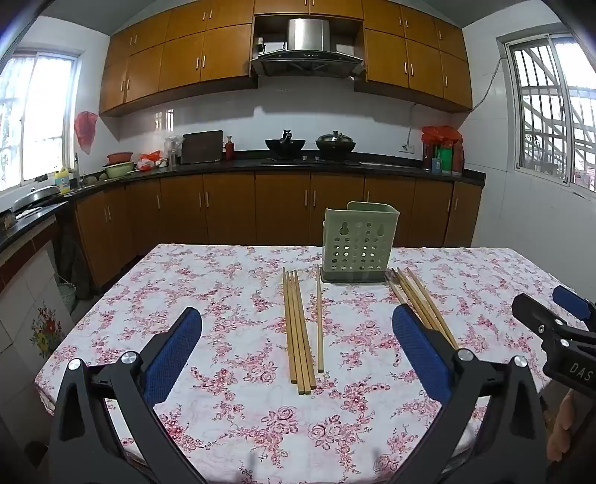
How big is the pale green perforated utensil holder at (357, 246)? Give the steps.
Real size ~ 15.7 cm
Edge pixels: (357, 283), (362, 202)
Size in pixels = sqrt((362 - 357)**2 + (283 - 202)**2) = 81 px
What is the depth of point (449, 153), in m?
1.713
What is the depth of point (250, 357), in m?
0.260
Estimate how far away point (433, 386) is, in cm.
6.4
